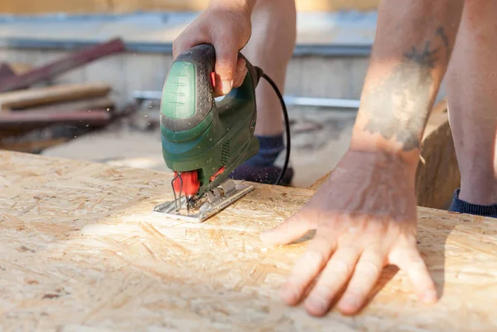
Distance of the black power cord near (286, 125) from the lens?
about 1228 mm

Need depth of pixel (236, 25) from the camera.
about 1003 mm

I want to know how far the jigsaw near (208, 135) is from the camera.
about 941 mm

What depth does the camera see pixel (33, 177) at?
about 1122 mm

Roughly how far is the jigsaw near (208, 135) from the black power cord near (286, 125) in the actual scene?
about 304 mm

